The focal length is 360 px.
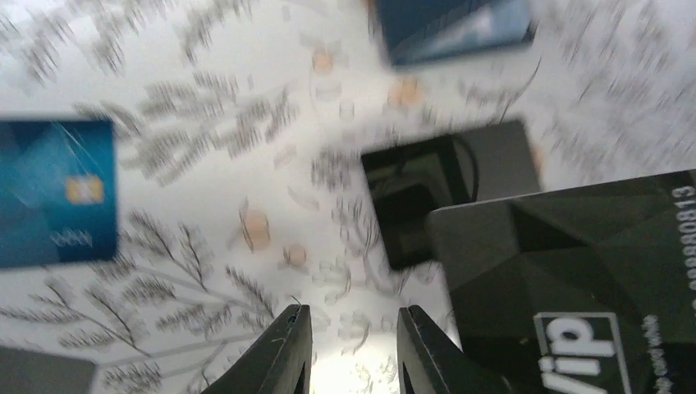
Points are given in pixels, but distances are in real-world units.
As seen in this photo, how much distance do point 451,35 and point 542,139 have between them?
2.63 inches

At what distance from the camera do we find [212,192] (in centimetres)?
13.8

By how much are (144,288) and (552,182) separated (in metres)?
0.18

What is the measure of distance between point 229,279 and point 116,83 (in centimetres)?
8.6

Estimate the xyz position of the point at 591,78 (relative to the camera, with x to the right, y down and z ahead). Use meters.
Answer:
(0.126, -0.061, 0.183)

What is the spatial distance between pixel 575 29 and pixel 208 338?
0.745ft

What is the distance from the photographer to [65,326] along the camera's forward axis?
124mm

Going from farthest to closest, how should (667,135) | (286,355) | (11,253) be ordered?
(667,135)
(11,253)
(286,355)

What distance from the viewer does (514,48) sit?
174mm

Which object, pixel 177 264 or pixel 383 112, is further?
pixel 383 112

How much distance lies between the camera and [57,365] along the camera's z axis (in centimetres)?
12.2

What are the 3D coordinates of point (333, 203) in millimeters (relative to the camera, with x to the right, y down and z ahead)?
(-7, 3, 148)

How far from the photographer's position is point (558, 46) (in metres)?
0.18

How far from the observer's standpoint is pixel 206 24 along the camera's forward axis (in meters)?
0.14

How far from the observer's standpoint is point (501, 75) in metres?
0.17

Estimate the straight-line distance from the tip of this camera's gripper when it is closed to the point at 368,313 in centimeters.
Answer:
5.5

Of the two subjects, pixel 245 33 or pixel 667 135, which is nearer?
pixel 245 33

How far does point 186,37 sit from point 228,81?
0.078ft

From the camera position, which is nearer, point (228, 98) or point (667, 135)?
point (228, 98)

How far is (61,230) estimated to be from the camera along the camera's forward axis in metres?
0.13

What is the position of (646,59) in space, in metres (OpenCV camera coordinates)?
(0.162, -0.074, 0.192)

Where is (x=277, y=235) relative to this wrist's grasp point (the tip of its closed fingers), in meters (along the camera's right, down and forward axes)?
(-0.031, -0.018, 0.047)

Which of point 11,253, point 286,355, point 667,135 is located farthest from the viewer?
point 667,135

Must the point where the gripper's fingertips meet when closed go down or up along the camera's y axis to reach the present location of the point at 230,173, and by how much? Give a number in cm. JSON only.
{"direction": "up", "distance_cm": 4.3}

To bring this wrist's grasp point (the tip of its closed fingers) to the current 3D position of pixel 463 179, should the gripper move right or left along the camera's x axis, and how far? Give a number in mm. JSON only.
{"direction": "right", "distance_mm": 50}

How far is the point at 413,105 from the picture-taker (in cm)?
15.9
